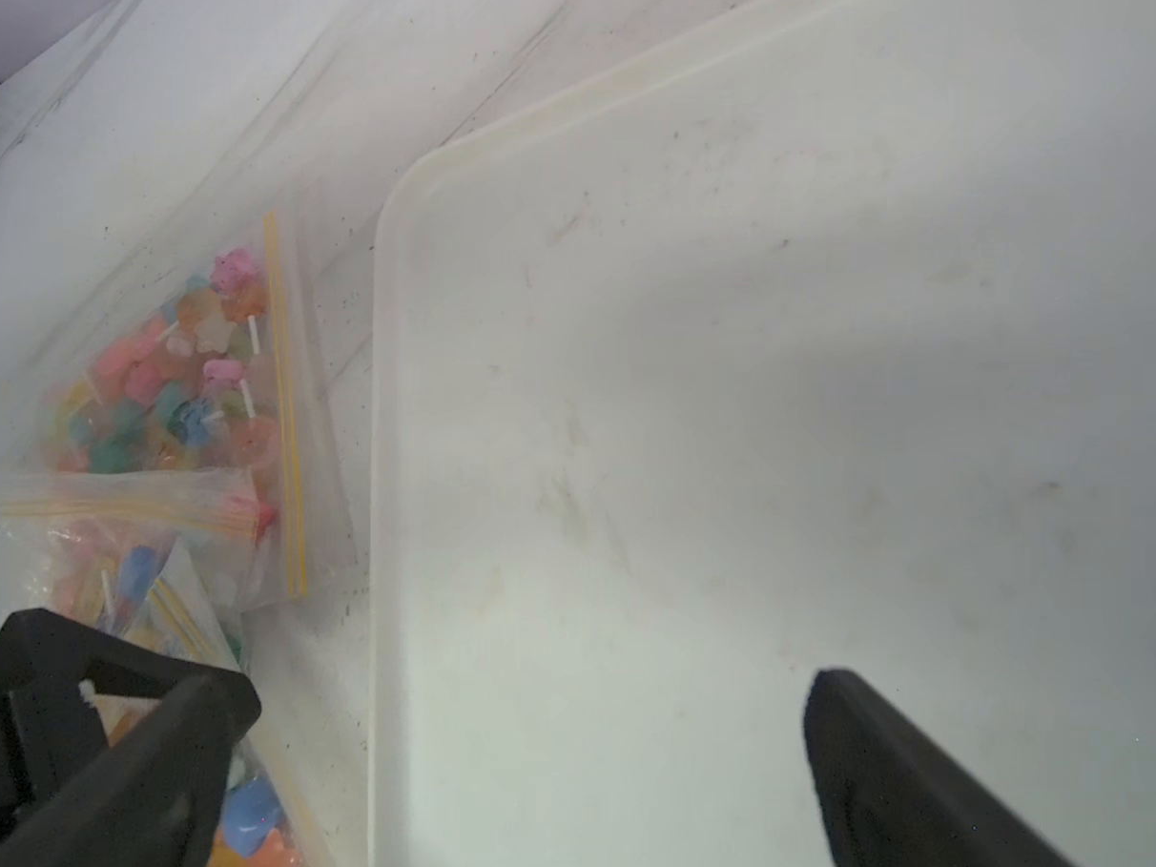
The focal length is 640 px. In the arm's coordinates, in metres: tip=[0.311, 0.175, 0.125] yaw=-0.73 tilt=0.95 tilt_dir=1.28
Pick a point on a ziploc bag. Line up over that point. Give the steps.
Ziploc bag: at (193, 394)
Spot straight below the gripper: (707, 662)
Gap right in the picture ≈ -0.235 m
Gap up in the picture ≈ 0.104 m
Picture right, in the arm's axes = (cos(yaw), sin(yaw)) = (cos(-0.73), sin(-0.73)) = (0.745, -0.667)
Picture up, in the arm's axes = (-sin(yaw), cos(yaw)) = (0.667, 0.745)
Move = gap right * picture right + gap up * picture up = -0.235 * (0.745, -0.667) + 0.104 * (0.667, 0.745) = (-0.106, 0.234) m
New position = tip + move = (0.311, 0.175) + (-0.106, 0.234) = (0.205, 0.409) m
Length of the move = sqrt((-0.106)^2 + 0.234^2) = 0.257 m
Lined up already (within 0.02 m)? 0.257 >= 0.02, so no
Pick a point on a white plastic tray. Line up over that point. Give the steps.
White plastic tray: at (905, 342)
Spot straight below the gripper: (707, 662)
Gap right in the picture ≈ 0.062 m
Gap up in the picture ≈ 0.077 m
Picture right, in the arm's axes = (cos(yaw), sin(yaw)) = (cos(-0.73), sin(-0.73)) = (0.745, -0.667)
Picture up, in the arm's axes = (-sin(yaw), cos(yaw)) = (0.667, 0.745)
Move = gap right * picture right + gap up * picture up = 0.062 * (0.745, -0.667) + 0.077 * (0.667, 0.745) = (0.098, 0.016) m
New position = tip + move = (0.311, 0.175) + (0.098, 0.016) = (0.409, 0.191) m
Length of the move = sqrt(0.098^2 + 0.016^2) = 0.099 m
Lined up already (within 0.02 m)? 0.099 >= 0.02, so no
